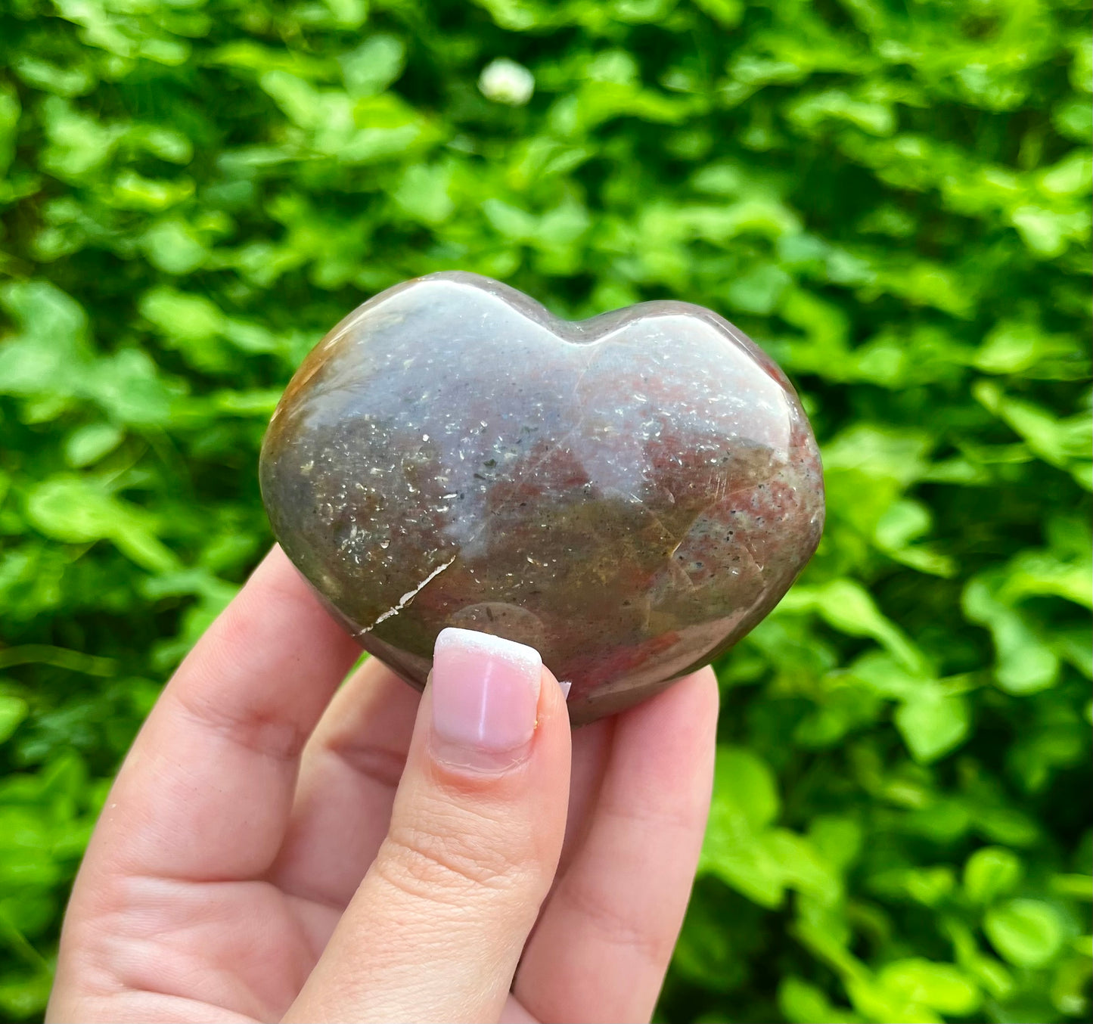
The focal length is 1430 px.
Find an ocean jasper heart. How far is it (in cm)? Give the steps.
Position in the image: (545, 483)
Endpoints: (265, 444), (821, 518)
Size in pixels = sqrt((821 - 265)**2 + (518 - 444)**2) = 561 px
Real size ~ 6.7 cm
Depth = focal length * real size / size in pixels = 1430 * 6.7 / 561 = 17.1 cm
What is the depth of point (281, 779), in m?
0.205
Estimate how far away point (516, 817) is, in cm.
16.3
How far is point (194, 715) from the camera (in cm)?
20.0
